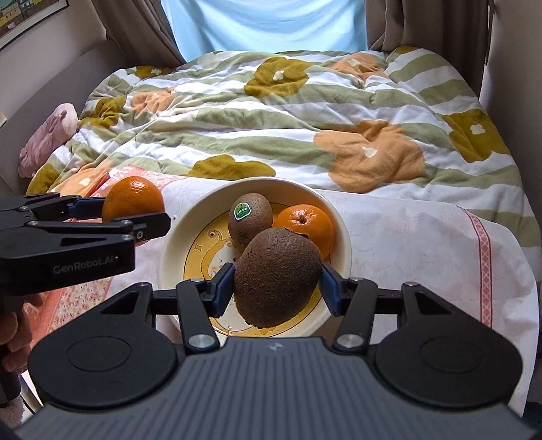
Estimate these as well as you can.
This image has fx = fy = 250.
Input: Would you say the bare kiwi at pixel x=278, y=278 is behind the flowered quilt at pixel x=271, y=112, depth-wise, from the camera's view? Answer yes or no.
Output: No.
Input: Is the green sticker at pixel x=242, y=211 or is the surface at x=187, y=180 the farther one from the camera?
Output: The surface at x=187, y=180, it's more distant.
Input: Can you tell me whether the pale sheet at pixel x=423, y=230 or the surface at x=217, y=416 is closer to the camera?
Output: The surface at x=217, y=416 is in front.
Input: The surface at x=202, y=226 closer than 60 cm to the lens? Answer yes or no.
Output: Yes.
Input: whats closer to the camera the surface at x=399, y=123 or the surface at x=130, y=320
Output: Going with the surface at x=130, y=320.
